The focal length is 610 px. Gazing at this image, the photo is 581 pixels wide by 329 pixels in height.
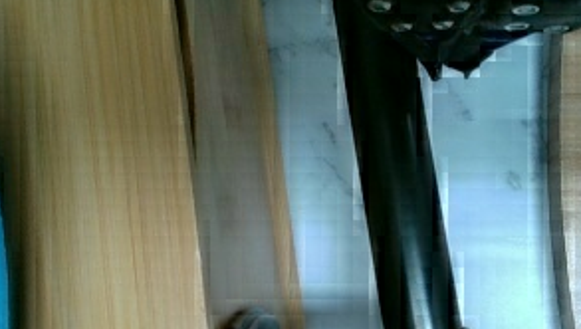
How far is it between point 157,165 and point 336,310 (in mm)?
120

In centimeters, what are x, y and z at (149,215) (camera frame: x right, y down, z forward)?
(-3.0, 1.1, 13.1)

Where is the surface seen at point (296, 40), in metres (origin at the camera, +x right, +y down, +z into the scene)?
(0.002, -0.049, 0.244)

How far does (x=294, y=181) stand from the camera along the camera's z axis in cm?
23.8

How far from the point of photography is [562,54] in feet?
0.72

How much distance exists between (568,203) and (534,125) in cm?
3.0

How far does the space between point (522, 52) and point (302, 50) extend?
8.3cm

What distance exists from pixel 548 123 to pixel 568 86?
15mm

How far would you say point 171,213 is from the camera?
0.13 meters

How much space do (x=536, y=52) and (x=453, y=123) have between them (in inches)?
1.55

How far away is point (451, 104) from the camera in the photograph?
22.6 centimetres

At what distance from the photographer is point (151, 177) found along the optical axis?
0.433ft

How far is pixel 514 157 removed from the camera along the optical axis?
0.721 feet

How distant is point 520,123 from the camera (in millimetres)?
221

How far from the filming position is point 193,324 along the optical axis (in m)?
0.13

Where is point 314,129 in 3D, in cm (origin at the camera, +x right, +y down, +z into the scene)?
(0.9, -1.3, 23.8)

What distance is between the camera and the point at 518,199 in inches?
8.62
